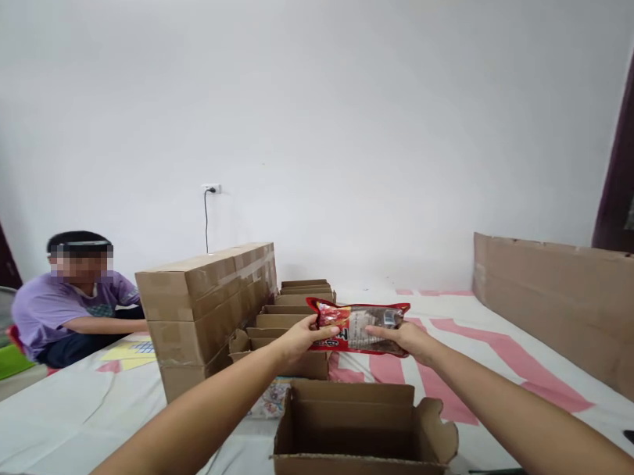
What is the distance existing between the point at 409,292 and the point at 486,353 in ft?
2.265

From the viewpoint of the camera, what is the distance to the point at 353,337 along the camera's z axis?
1.340ft

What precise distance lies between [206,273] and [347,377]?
512mm

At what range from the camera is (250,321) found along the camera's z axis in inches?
30.25

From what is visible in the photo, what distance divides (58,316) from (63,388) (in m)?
0.465

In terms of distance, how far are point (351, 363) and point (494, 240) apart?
86.8cm

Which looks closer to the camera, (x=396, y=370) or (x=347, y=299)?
(x=396, y=370)

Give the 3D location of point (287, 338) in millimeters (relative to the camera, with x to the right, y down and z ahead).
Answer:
(-49, 222, 386)

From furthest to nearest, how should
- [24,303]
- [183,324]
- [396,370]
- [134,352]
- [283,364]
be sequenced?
[24,303] > [134,352] > [396,370] > [183,324] > [283,364]

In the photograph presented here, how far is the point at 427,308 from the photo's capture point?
3.806 feet

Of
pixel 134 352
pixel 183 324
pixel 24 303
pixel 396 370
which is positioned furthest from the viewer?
pixel 24 303

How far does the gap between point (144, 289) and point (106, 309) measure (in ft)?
3.443

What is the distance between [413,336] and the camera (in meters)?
0.381

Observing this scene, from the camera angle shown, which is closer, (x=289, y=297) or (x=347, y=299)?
(x=289, y=297)

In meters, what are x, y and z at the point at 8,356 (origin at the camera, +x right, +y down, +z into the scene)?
(-2.021, 1.025, 1.441)

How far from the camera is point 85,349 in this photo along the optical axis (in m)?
0.827

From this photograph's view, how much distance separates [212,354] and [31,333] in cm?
118.3

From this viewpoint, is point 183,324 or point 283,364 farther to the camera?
point 183,324

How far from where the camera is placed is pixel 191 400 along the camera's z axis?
0.815 feet

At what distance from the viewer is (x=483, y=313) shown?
1.041 m

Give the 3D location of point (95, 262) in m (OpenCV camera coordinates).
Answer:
(-1.049, 0.159, 1.120)

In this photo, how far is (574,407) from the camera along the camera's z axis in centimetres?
50.4

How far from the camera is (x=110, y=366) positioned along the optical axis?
2.361 ft
